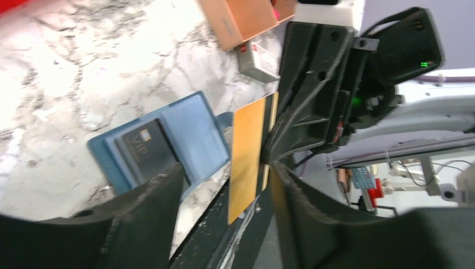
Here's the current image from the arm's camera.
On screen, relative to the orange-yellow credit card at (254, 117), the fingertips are lower.
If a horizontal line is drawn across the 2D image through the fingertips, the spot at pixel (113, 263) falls below it.
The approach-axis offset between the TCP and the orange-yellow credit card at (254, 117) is 3 centimetres.
